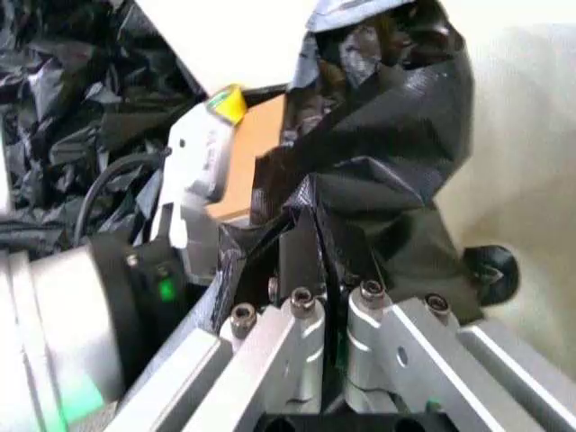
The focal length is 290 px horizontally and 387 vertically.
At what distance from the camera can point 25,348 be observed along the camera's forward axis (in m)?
0.133

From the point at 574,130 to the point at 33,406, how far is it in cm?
58.3

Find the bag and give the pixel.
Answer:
(388, 135)

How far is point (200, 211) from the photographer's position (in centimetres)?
20.0

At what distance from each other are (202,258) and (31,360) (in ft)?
0.293

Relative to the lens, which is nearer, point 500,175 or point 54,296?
point 54,296

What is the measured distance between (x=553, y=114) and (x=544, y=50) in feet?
0.223

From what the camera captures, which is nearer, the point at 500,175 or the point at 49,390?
the point at 49,390

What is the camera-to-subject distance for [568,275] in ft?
1.153

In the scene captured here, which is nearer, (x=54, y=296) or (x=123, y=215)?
(x=54, y=296)

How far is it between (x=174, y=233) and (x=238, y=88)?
0.555m

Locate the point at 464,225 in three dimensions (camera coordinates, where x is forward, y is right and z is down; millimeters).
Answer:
(413, 256, 9)

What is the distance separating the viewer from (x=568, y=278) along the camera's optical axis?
13.81 inches

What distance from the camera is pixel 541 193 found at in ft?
1.259

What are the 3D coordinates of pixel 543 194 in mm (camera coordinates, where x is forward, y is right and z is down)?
(382, 342, -22)

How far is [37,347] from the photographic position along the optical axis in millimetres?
135

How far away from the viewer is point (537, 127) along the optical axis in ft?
1.324

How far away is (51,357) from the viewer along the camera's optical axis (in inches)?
5.45
